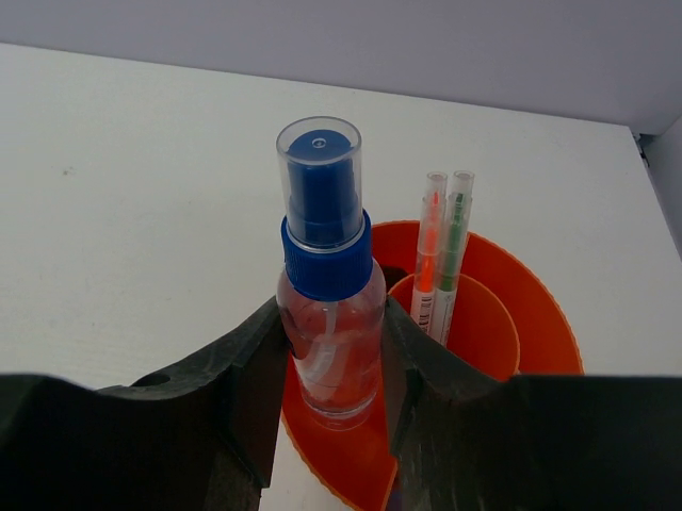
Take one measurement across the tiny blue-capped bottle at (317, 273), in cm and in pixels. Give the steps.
Actual span ~ 2.8 cm
Opposite edges: (282, 273), (382, 273)
Span in pixels = 382 - 282 = 100 px
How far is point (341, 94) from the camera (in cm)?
41.6
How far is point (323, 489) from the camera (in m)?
0.24
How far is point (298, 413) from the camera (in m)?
0.19
